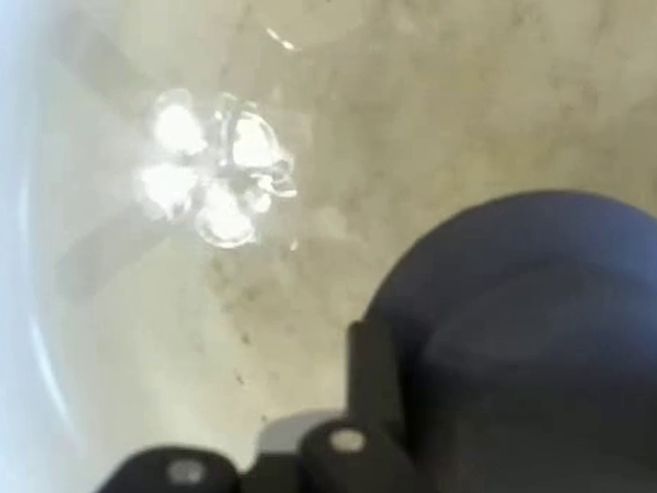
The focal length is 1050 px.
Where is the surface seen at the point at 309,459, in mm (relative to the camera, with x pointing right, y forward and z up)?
(-2, 120, -25)

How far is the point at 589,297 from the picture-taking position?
0.146m

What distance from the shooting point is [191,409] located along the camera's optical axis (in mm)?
281

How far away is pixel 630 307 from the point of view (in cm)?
14.6

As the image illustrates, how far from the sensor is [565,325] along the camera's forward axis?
144mm

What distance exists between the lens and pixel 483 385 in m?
0.143

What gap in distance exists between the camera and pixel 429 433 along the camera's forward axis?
14.5 centimetres

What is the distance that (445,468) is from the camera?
144 mm

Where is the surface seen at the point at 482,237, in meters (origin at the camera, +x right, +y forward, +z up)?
(0.023, 0.157, 0.001)

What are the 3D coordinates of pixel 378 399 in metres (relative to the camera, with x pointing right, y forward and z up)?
(0.007, 0.136, -0.020)

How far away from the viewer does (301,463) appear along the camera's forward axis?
12.1 cm

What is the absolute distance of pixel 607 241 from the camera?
0.509 feet
